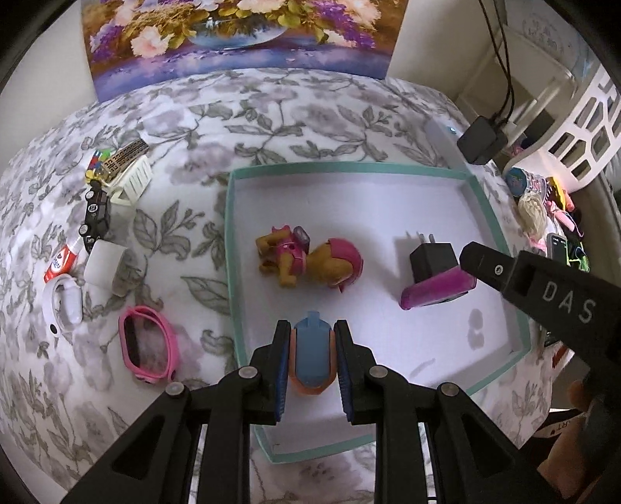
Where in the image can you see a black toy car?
(97, 213)

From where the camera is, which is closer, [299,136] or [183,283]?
[183,283]

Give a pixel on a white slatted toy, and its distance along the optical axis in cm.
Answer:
(132, 178), 17.2 cm

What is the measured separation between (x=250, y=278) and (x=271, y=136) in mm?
167

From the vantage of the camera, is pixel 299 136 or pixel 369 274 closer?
pixel 369 274

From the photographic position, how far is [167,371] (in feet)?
0.462

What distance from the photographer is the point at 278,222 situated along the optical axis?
0.667ft

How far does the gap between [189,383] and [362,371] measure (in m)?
0.143

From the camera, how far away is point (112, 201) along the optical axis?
17.4 centimetres

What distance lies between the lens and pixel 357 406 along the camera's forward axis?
6.7 centimetres

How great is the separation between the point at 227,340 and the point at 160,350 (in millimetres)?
59

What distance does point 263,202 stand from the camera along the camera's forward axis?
0.207 metres

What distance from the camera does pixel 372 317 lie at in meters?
0.187

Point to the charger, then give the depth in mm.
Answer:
[433,260], 181 mm

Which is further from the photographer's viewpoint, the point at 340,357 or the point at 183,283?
the point at 183,283

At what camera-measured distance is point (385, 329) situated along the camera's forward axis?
185mm

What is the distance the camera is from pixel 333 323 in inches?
7.12

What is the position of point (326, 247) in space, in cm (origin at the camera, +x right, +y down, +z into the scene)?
(1.1, -1.3, 16.4)

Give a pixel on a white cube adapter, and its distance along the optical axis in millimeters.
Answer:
(105, 268), 144 millimeters

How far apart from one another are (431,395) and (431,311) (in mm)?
146

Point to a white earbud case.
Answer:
(64,306)

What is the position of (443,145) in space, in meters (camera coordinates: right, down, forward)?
(0.193, -0.175, 0.273)
